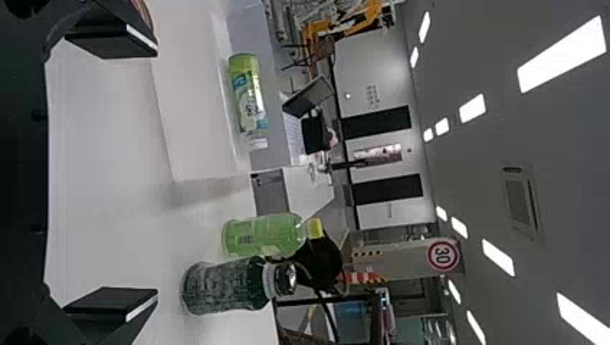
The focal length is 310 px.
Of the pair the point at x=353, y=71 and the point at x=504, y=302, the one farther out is the point at x=353, y=71.
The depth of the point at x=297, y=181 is 1.41 m.
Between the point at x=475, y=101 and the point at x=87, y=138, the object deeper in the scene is the point at x=475, y=101.
